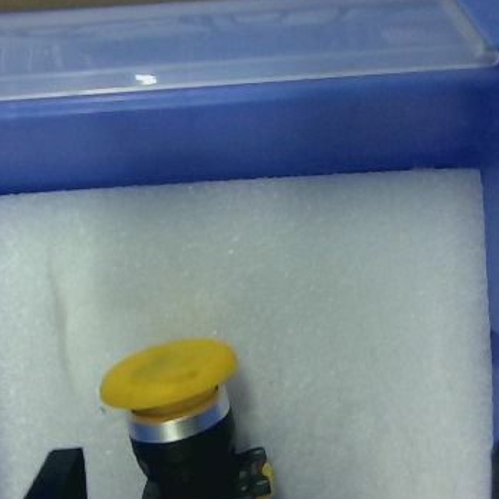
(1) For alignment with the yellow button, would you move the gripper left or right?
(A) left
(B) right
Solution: A
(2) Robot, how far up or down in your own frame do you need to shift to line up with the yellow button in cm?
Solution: 1.4 cm up
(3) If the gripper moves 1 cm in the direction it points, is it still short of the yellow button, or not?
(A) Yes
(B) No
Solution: A
